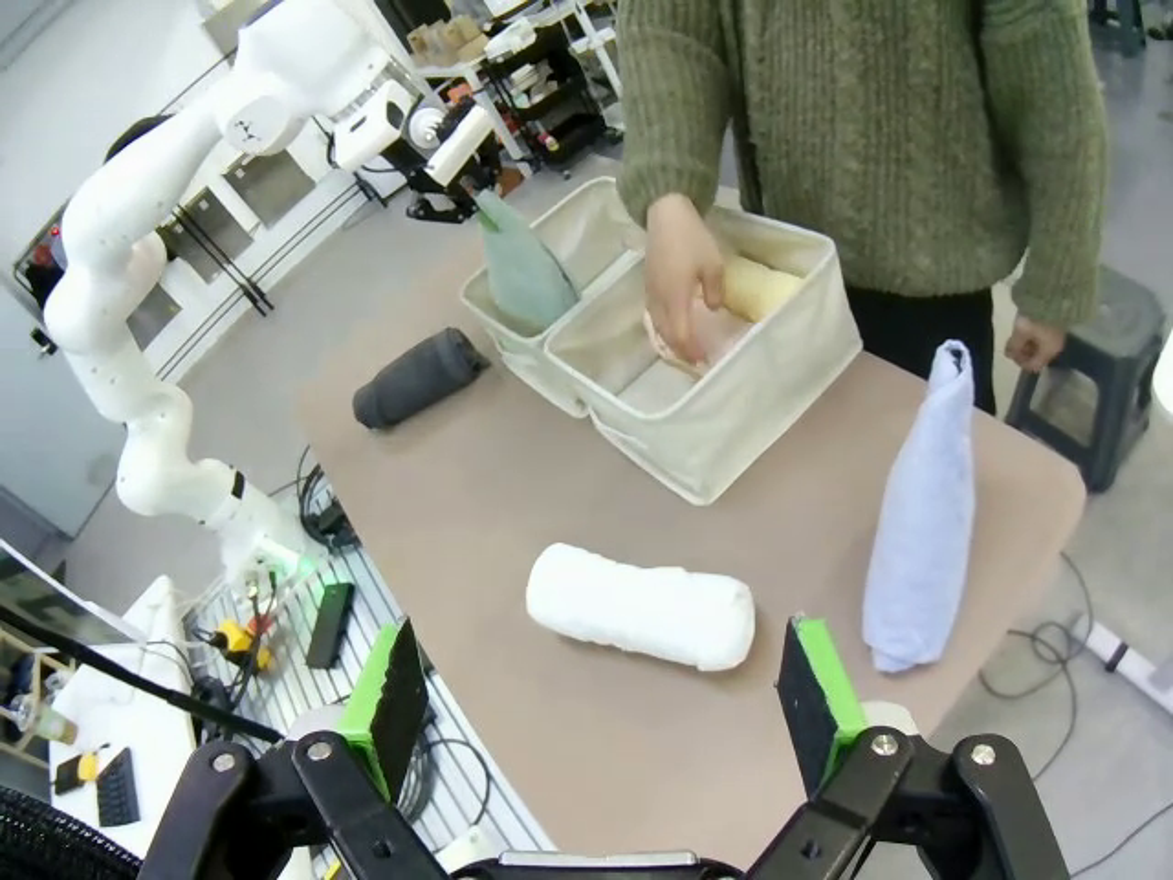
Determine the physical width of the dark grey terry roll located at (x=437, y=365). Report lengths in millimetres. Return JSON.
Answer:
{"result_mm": 86}
